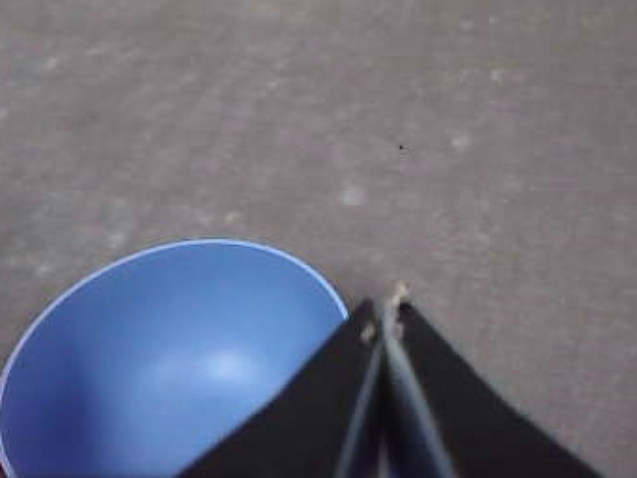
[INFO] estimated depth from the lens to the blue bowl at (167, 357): 433 mm.
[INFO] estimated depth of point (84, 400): 410 mm.
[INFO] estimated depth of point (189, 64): 654 mm.
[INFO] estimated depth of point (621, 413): 409 mm.
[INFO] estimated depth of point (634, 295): 457 mm.
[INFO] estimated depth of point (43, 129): 608 mm.
